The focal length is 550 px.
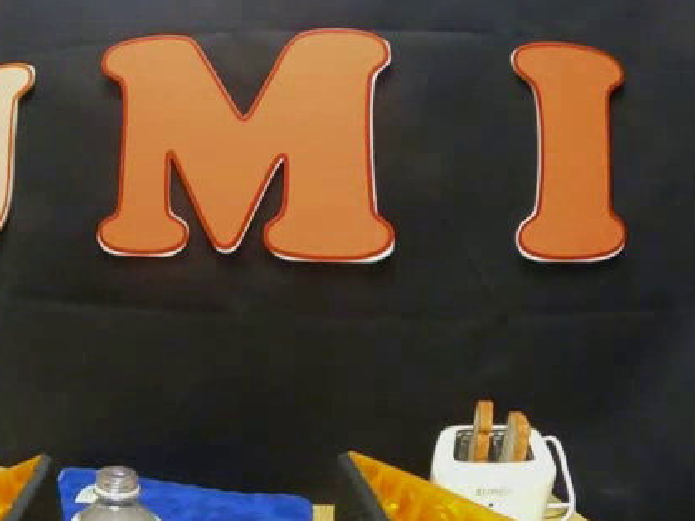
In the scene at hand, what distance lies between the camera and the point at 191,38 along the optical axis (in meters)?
0.577

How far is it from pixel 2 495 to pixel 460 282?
52.5 centimetres

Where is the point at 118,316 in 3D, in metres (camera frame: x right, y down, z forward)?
(-0.265, 0.077, 0.579)

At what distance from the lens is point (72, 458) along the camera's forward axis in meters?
0.588

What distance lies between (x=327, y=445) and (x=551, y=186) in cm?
41.9

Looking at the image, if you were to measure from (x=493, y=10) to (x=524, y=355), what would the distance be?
0.459m

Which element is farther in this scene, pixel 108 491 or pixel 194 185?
pixel 194 185

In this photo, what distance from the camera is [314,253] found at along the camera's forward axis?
573 mm

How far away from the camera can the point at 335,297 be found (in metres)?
0.581

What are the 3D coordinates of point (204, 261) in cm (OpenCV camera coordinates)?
(-15.8, 0.2, 57.7)

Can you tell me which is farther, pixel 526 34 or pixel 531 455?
pixel 526 34

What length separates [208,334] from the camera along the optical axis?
582mm

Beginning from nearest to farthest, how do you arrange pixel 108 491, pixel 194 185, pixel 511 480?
pixel 108 491 → pixel 511 480 → pixel 194 185

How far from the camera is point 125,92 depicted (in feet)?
1.878

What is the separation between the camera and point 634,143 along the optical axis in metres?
0.574

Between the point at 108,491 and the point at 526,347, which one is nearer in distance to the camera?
the point at 108,491

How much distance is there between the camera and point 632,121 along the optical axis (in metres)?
0.574

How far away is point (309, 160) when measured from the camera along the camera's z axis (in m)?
0.570

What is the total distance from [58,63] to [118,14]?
112mm

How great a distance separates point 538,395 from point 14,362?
0.654 m

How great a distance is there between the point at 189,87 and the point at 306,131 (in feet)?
0.499

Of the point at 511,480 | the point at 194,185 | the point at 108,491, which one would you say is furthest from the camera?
the point at 194,185

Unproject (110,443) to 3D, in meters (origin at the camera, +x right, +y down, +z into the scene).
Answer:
(-0.284, 0.270, 0.589)
